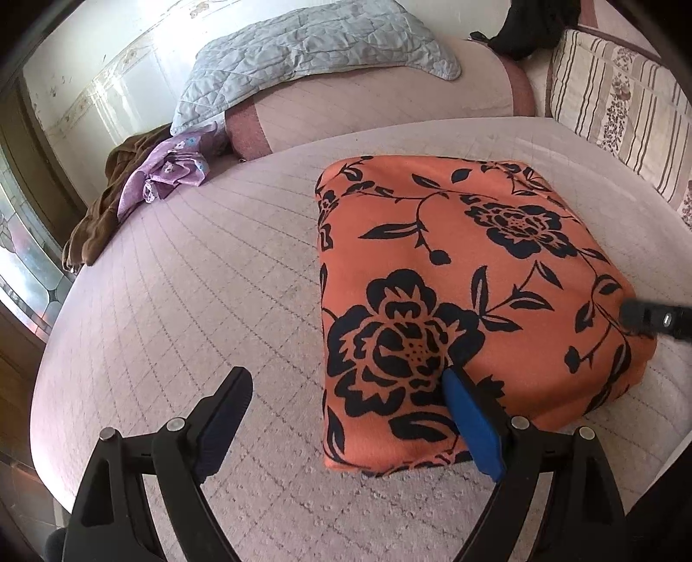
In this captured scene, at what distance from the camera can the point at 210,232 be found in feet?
1.060

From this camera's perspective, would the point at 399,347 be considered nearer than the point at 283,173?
Yes

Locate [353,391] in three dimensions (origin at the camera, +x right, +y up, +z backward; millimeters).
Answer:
(3, -38, -101)

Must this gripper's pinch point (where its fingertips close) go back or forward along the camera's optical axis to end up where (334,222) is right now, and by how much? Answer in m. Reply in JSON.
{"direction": "forward", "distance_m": 0.044}

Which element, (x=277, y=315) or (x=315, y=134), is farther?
(x=315, y=134)

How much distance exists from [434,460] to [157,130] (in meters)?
1.021

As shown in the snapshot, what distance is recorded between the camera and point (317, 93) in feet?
1.403

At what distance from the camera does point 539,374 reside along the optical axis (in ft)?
0.277

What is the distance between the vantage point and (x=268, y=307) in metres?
0.214

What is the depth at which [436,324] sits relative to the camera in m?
0.115

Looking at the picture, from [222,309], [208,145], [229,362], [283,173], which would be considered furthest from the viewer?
[208,145]

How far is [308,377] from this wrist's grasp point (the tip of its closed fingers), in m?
0.048

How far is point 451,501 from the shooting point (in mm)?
100

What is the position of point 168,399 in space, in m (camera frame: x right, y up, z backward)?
(-0.146, -0.085, -0.175)

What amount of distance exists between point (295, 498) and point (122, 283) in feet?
1.320

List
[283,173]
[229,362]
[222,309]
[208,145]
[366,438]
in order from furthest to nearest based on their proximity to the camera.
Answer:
1. [208,145]
2. [283,173]
3. [222,309]
4. [229,362]
5. [366,438]

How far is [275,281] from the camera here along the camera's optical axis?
0.232 m

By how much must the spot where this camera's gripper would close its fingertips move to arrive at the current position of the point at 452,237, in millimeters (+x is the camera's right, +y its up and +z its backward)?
(62, 69, -11)

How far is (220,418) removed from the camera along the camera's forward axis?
78 millimetres

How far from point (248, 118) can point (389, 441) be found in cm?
62.1

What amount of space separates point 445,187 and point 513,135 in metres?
0.342

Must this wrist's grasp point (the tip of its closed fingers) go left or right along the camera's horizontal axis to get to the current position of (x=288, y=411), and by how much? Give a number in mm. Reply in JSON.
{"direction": "left", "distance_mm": 35}

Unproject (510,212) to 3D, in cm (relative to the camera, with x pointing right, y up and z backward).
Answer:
(11.6, 5.9, -15.4)

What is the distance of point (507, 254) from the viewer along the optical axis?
0.420 feet

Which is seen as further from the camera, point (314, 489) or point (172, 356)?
point (172, 356)

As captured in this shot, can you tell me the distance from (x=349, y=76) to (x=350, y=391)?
57.0 cm

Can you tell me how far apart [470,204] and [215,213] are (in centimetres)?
34.9
